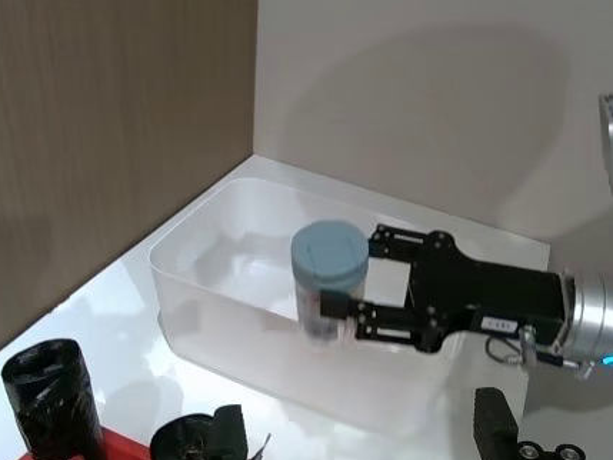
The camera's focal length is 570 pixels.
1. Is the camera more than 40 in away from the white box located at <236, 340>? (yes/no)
no
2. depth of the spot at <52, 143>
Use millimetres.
552 mm
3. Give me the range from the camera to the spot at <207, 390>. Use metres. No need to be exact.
0.55 m
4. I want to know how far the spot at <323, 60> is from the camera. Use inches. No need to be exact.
32 in
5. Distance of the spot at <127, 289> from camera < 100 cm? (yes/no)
yes
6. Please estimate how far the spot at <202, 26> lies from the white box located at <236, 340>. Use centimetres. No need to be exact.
41 cm
